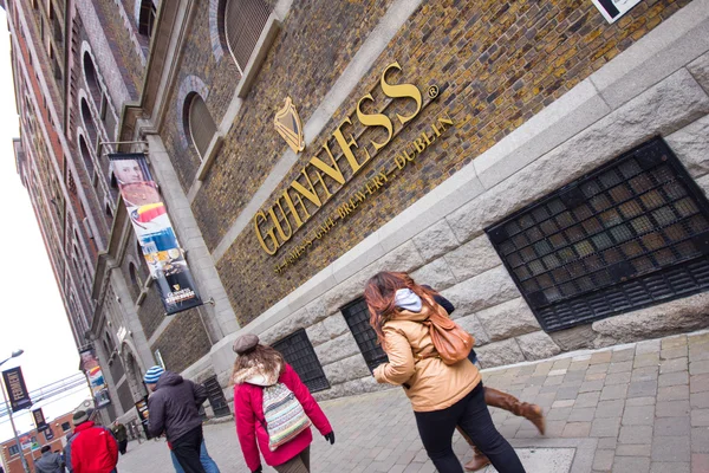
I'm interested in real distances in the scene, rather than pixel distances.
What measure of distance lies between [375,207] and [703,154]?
369 cm

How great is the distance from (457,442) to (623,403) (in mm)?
1427

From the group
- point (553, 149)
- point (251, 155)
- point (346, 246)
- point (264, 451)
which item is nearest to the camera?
point (264, 451)

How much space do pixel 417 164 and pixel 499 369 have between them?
2.79 m

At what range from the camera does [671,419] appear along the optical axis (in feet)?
8.41

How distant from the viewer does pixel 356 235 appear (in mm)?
6223

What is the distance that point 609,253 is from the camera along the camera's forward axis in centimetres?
384

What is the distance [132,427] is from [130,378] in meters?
3.08

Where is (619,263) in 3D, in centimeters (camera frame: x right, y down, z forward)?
(260, 26, 377)

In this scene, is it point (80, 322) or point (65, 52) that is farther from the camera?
point (80, 322)

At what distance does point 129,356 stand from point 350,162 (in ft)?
71.1

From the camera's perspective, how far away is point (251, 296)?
941cm

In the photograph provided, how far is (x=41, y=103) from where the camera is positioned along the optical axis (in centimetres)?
2648

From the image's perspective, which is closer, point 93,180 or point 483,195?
point 483,195

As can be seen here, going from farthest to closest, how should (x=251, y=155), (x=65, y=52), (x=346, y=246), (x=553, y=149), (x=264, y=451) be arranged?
1. (x=65, y=52)
2. (x=251, y=155)
3. (x=346, y=246)
4. (x=553, y=149)
5. (x=264, y=451)

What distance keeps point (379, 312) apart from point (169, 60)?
10.4m

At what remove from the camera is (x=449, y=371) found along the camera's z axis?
227 centimetres

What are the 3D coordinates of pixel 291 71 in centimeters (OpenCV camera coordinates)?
(-109, -284, 665)

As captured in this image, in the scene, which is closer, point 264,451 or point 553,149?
point 264,451

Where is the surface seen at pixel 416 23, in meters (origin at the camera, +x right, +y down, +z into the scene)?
(0.76, -2.62, 4.75)

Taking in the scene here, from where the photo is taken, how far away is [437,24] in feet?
15.0

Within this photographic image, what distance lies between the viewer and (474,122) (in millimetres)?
4500

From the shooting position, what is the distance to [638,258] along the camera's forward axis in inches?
144
